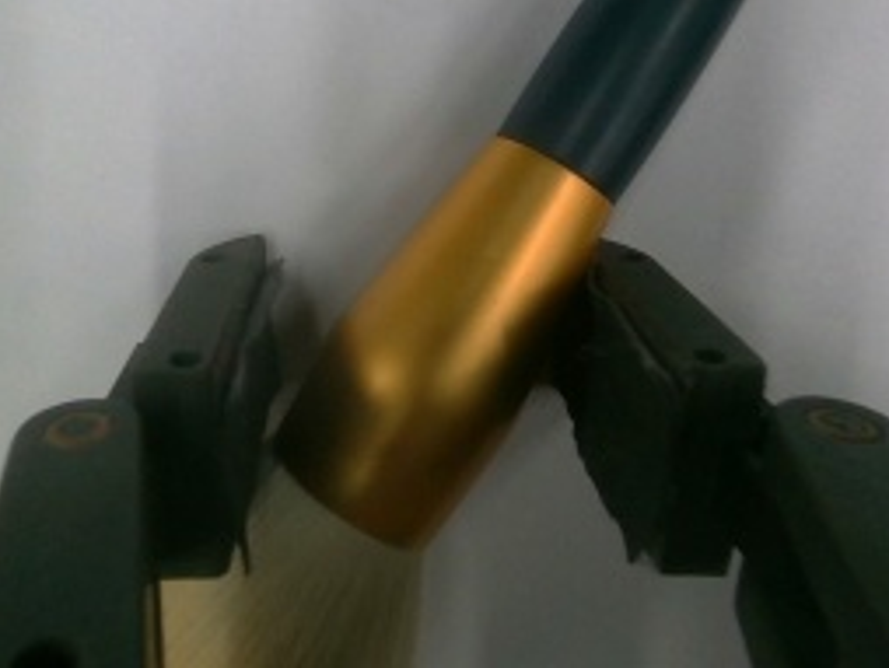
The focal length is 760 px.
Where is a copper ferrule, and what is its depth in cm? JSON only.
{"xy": [411, 396], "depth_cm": 8.4}
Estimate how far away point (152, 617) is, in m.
0.050
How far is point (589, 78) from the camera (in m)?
0.089
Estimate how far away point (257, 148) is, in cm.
10.4
